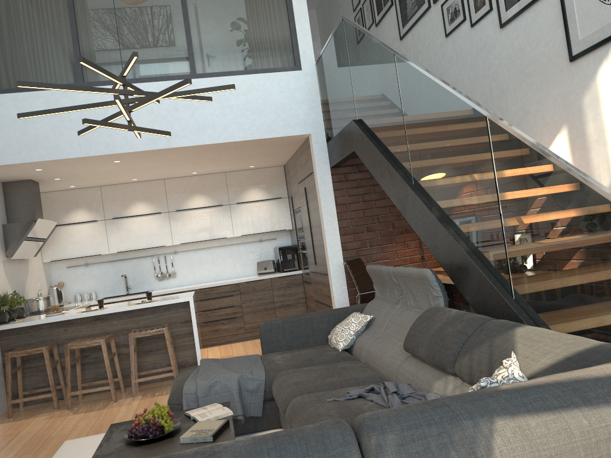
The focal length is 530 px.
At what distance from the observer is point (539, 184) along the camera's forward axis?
2.33 m

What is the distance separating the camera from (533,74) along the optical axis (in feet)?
13.3

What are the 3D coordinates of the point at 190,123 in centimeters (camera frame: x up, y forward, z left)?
(110, 552, 120)

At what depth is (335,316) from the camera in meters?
4.36

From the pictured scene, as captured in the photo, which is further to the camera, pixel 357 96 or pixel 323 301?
pixel 323 301

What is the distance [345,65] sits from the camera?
16.0 feet

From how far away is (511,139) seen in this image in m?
2.49

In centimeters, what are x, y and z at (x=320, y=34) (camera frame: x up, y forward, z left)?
(369, 1003, -28)

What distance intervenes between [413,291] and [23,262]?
504 cm

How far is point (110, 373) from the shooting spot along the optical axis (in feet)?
16.3

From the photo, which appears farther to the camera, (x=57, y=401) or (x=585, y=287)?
(x=57, y=401)

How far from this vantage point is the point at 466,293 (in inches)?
120

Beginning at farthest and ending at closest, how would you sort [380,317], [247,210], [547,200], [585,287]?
[247,210]
[380,317]
[547,200]
[585,287]

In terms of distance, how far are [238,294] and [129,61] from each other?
4.94 metres

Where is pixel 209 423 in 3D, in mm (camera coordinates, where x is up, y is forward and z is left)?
(-1022, 2785, 507)

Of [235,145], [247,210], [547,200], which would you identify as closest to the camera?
[547,200]

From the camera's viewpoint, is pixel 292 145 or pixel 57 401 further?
pixel 292 145

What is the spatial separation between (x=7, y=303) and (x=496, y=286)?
15.6 feet

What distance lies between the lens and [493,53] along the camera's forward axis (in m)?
4.56

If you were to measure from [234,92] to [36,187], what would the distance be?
2.69 metres

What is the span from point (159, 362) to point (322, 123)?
3.09 meters

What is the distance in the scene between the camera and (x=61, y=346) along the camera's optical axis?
5.39m

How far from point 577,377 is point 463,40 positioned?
4.19 m
